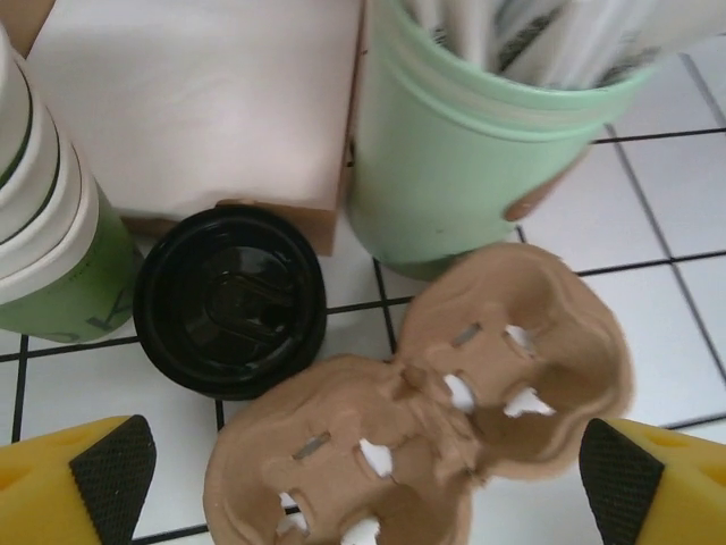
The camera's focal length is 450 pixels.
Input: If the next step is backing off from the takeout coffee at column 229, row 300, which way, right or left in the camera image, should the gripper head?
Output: right
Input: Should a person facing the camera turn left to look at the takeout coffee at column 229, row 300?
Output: no
